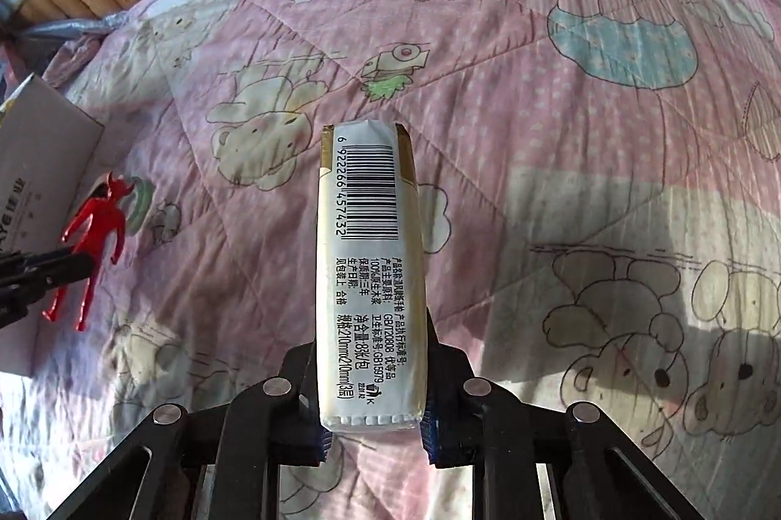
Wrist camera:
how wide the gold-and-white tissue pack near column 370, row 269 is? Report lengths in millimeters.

24 mm

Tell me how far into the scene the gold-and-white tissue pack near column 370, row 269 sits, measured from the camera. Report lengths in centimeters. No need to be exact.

8 cm

